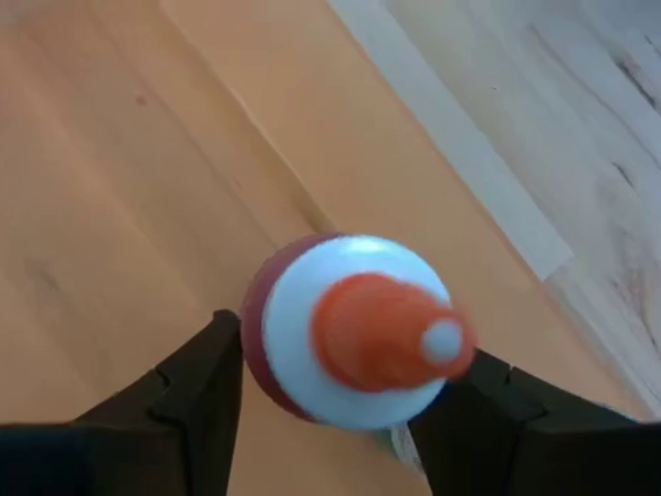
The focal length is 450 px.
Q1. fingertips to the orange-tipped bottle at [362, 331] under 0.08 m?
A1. yes

